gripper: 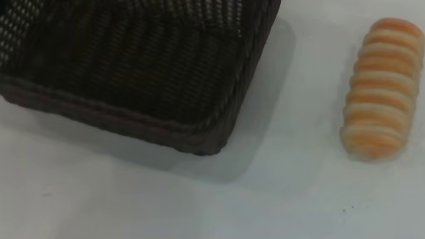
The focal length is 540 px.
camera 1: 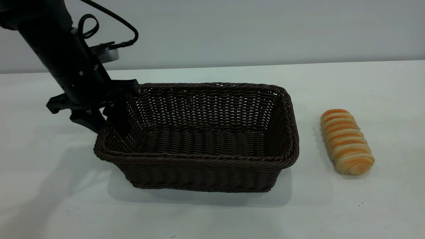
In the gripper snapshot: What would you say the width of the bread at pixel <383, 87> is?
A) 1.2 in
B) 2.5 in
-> B)
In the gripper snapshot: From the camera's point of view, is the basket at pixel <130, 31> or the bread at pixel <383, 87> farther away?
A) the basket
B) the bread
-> A)
